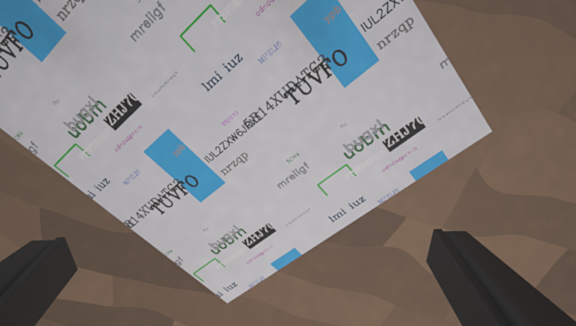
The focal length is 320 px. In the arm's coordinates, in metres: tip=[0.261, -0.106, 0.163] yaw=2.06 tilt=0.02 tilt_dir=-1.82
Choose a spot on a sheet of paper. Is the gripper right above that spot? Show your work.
Sheet of paper: pixel (232, 117)
Spot straight below the gripper: (269, 130)
Gap right in the picture ≈ -0.020 m
Gap up in the picture ≈ 0.009 m
Picture right, in the arm's axes = (cos(yaw), sin(yaw)) = (cos(2.06), sin(2.06)) = (-0.470, 0.883)
Picture up, in the arm's axes = (-sin(yaw), cos(yaw)) = (-0.883, -0.470)
Move = gap right × picture right + gap up × picture up = -0.020 × (-0.470, 0.883) + 0.009 × (-0.883, -0.470) = (0.001, -0.022) m
New position = tip + move = (0.261, -0.106) + (0.001, -0.022) = (0.262, -0.128) m
Distance to move = √(0.001² + (-0.022)²) = 0.022 m
Lined up (within 0.02 m)? 0.022 ≥ 0.02, so no
